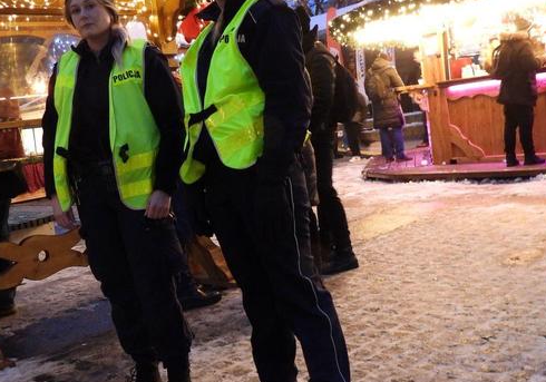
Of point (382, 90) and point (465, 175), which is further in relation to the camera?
point (382, 90)

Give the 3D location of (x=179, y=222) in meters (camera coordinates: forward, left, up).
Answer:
(5.00, 0.69, -0.23)

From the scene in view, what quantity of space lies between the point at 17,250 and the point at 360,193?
5.88 metres

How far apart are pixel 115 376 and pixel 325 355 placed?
1.56 metres

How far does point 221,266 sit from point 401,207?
3.30 metres

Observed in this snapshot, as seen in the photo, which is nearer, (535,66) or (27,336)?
(27,336)

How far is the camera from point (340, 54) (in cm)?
1864

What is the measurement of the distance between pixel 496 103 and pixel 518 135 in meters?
0.60

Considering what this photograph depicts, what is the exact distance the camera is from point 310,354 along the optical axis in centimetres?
256

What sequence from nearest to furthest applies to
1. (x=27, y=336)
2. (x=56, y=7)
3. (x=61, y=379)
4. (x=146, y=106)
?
(x=146, y=106) → (x=61, y=379) → (x=27, y=336) → (x=56, y=7)

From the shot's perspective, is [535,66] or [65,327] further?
[535,66]

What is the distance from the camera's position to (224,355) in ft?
12.1

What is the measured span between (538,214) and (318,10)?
24272 mm

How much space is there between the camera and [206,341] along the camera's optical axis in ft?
13.1

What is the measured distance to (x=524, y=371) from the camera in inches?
121

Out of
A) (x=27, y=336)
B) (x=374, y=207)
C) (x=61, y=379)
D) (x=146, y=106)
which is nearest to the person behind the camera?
(x=146, y=106)

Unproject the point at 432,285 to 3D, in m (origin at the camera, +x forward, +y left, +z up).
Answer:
(4.59, -1.09, -0.64)

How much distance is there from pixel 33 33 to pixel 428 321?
504 cm

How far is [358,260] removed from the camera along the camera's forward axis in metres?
5.61

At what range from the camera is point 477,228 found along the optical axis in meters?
6.25

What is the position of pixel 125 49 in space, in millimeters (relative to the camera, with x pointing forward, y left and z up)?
(3025, 666, 638)

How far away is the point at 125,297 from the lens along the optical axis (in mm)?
3122

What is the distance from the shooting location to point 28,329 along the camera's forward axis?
15.9 ft
